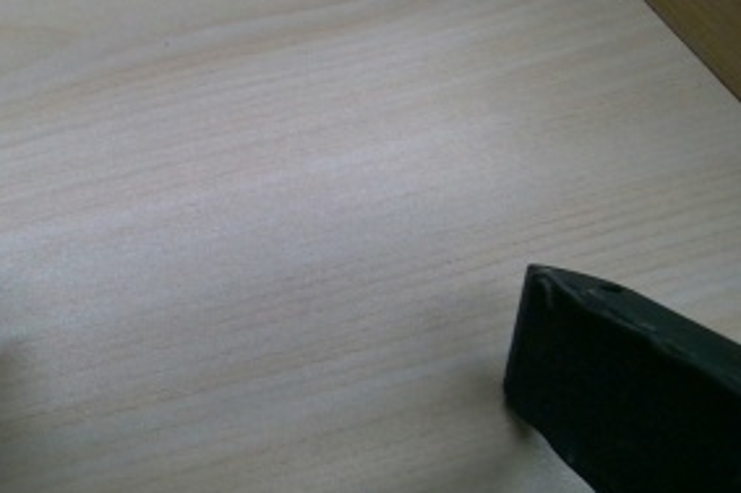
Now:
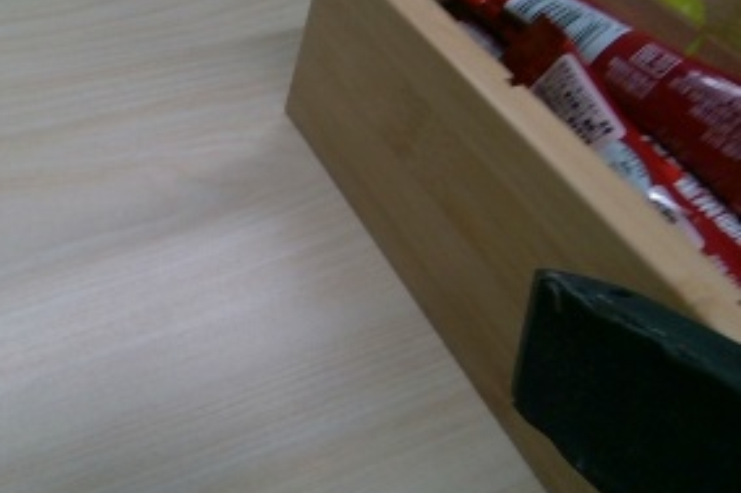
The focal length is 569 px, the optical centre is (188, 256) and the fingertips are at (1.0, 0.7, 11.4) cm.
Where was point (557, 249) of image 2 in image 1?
out of view
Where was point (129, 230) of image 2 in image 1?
[299, 15]
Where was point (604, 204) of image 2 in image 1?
out of view
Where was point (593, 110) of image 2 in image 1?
out of view
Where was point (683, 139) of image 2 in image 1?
out of view
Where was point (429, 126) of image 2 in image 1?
out of view
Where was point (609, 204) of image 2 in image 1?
out of view
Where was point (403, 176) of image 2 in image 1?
out of view
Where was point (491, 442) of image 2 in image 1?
out of view
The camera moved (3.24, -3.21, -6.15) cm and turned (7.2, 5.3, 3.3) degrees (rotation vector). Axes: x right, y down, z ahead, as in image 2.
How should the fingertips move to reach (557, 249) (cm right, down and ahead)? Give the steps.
Match in image 1: out of view, so can't triangulate
Estimated depth ≈ 13.4 cm
Right of the camera = (x - centre x) * depth / focal length = (557 - 188) * 13.4 / 569 = 8.7 cm
Down from the camera = (y - centre y) * depth / focal length = (249 - 256) * 13.4 / 569 = -0.2 cm
Offset = (right, down, depth) - fingertips = (8.7, -0.2, 13.4) - (1.0, 0.7, 11.4) = (7.7, -0.9, 2.0) cm
Between the fingers? no
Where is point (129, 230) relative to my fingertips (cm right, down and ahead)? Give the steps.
Match in image 1: (299, 15)
Lens distortion: small
Corrected for the turn = (299, 15) rotated by (-7.2, -5.3, -3.3) degrees = (230, 94)
Shift in y = 94 - 230 = -136 px
Pixels from centre = 94 - 256 = -162 px
Depth = (focal length * move down - pixels from centre * move ahead) / shift = (569 * (-3.21) - (-162) * (-6.15)) / (-136) = (-1826.49 - 996.3) / (-136) = -2822.79 / (-136) = 20.8 cm
Right of the camera = (x - centre x) * depth / focal length = (129 - 188) * 20.8 / 569 = -2.2 cm
Down from the camera = (y - centre y) * depth / focal length = (230 - 256) * 20.8 / 569 = -1.0 cm
Offset = (right, down, depth) - fingertips = (-2.2, -1.0, 20.8) - (1.0, 0.7, 11.4) = (-3.2, -1.7, 9.4) cm
Between the fingers? no
